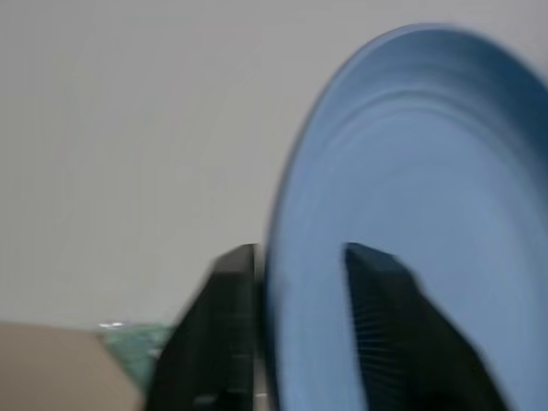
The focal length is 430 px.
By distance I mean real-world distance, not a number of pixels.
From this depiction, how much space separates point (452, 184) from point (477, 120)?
0.029 m

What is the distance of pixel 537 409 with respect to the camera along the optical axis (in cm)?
15.9

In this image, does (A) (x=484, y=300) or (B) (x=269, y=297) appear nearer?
(B) (x=269, y=297)

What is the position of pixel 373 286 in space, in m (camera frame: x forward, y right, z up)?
(0.078, 0.018, -0.015)

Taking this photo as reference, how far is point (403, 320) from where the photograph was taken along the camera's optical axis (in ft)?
0.233

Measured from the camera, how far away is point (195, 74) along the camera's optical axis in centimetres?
54.7

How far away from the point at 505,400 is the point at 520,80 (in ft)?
0.490

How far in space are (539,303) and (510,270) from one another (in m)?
0.018

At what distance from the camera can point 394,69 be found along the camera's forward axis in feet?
0.459

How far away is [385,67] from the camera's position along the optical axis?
13.7cm

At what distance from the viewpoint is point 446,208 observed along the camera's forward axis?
163 mm

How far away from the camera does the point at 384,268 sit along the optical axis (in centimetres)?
8.1

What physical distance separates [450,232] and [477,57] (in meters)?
0.065

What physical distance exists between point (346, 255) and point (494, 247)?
115 mm

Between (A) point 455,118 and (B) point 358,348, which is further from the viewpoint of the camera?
(A) point 455,118

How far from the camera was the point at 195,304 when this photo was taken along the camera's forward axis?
0.240 feet

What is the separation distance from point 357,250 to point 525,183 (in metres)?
0.130

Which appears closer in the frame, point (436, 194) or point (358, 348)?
point (358, 348)

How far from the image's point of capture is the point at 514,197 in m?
0.180

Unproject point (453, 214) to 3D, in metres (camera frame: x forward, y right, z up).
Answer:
(0.165, 0.069, -0.004)

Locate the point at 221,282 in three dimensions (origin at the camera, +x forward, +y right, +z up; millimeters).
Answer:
(77, -9, -14)
